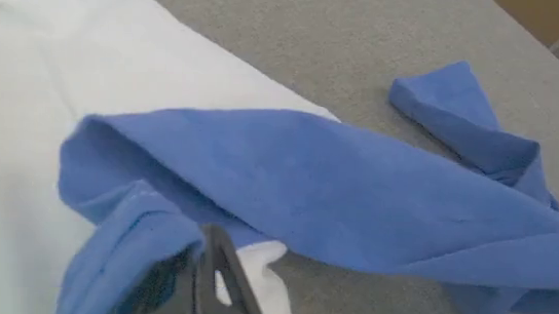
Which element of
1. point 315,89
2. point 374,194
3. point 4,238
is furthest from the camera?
point 315,89

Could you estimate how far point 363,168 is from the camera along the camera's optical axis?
18.8 centimetres

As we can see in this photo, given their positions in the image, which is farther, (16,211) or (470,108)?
(470,108)

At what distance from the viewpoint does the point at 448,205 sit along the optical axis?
7.50 inches

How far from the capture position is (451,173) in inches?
7.63

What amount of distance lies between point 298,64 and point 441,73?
0.305 ft

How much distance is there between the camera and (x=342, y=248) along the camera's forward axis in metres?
0.187

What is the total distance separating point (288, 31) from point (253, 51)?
0.043m

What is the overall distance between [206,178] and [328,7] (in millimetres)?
247

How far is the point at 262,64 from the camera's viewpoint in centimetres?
28.7

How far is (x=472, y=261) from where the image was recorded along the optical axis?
0.179 meters

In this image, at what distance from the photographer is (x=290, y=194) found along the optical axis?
0.592 feet

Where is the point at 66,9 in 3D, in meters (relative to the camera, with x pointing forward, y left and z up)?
(0.217, 0.095, 0.066)

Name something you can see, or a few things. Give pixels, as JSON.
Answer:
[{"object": "blue collar", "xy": [132, 243]}]

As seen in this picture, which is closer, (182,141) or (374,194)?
(182,141)

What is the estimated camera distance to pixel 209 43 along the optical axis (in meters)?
0.240

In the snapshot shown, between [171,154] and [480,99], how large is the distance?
23.8 centimetres

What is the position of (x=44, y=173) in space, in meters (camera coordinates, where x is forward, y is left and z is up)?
(0.175, 0.086, -0.006)
